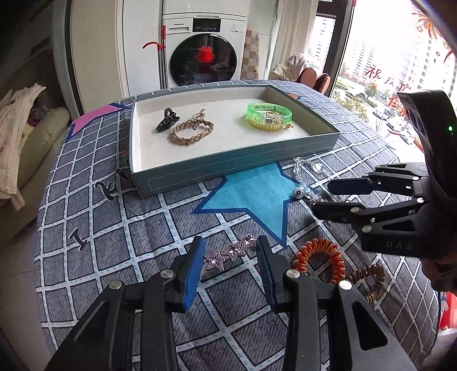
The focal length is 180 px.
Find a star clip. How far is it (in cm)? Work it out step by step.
Position in the image: (234, 250)
Edge pixels: (225, 244), (243, 256)
Apparent size = √((243 − 225)² + (256 − 244)²) = 22 px
Physical size ≈ 1.7 cm
Depth = focal length × physical size / apparent size = 180 × 1.7 / 22 = 13.9 cm
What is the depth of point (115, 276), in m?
0.11
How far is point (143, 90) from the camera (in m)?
0.99
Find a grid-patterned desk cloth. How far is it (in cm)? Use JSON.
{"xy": [132, 237], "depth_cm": 13.6}
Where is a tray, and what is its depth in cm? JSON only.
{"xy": [222, 152], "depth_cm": 16.0}
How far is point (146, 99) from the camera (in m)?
0.26
